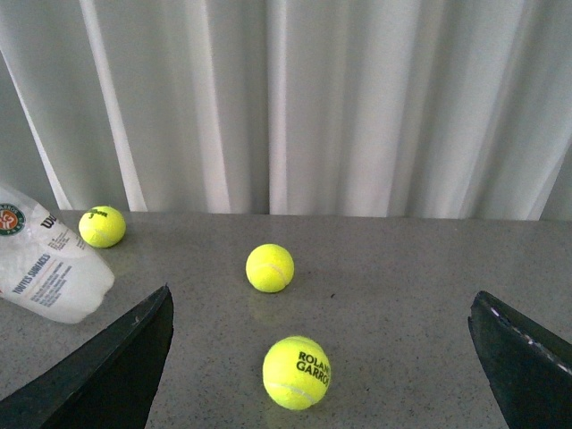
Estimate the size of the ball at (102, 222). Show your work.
Physical size ≈ 6.6 cm
Opposite edges: (102, 206), (102, 247)
Size in pixels = 247 − 206 = 41 px
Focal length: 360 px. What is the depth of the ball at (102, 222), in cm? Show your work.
Depth = focal length × physical size / size in pixels = 360 × 6.6 / 41 = 58.0 cm
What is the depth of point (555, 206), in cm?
70.5
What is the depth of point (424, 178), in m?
0.705
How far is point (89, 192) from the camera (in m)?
0.711
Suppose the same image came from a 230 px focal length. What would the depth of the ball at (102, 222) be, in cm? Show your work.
Depth = focal length × physical size / size in pixels = 230 × 6.6 / 41 = 37.0 cm
